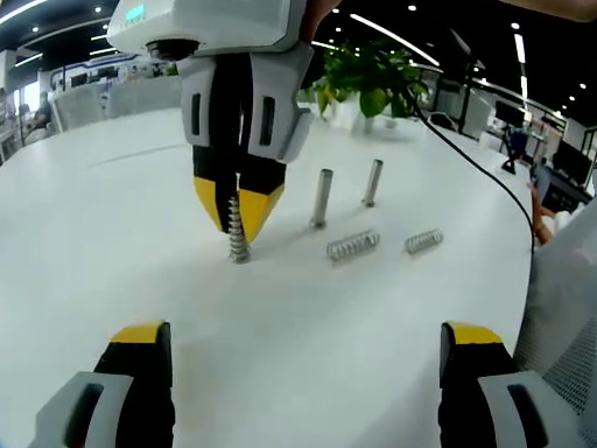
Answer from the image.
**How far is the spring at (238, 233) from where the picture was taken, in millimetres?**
179 mm

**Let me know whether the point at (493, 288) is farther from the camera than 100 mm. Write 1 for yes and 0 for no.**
1

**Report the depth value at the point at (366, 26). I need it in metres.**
4.11 m

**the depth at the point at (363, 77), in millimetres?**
552 mm

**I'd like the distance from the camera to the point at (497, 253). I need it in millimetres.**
243 mm

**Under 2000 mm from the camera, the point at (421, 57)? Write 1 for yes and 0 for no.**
0

